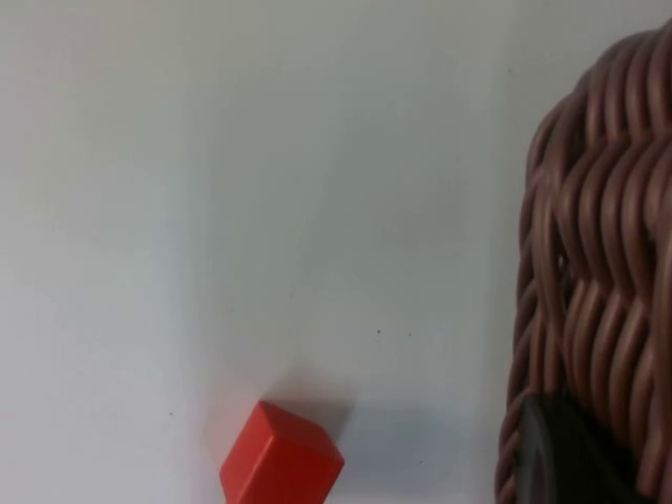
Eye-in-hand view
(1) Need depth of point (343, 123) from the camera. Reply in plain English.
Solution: From the lens, point (343, 123) is about 0.220 m away.
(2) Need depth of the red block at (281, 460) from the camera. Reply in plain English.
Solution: From the lens, the red block at (281, 460) is about 0.203 m away.
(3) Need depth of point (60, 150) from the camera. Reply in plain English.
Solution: From the lens, point (60, 150) is about 0.194 m away.
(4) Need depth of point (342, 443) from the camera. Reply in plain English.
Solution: From the lens, point (342, 443) is about 0.243 m away.
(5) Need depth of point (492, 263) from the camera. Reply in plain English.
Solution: From the lens, point (492, 263) is about 0.250 m away.
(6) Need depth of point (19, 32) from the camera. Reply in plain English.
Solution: From the lens, point (19, 32) is about 0.185 m away.
